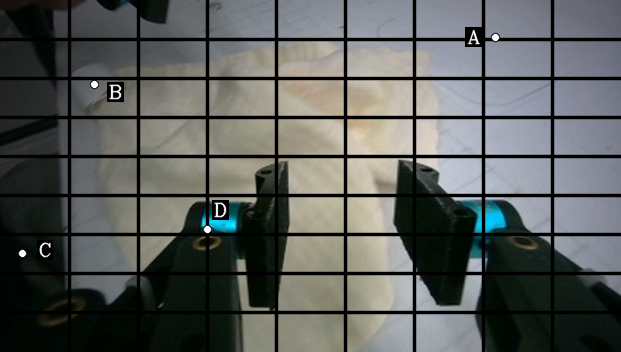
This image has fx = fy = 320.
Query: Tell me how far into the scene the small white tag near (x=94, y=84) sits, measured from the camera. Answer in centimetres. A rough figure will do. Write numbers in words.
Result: twenty-seven centimetres
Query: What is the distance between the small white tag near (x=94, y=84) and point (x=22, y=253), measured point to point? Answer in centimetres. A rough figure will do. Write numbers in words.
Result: sixteen centimetres
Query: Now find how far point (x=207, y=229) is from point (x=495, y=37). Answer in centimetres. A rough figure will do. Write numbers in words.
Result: thirty centimetres
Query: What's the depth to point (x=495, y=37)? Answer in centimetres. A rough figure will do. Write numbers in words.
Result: twenty-seven centimetres
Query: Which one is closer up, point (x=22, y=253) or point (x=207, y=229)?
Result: point (x=207, y=229)
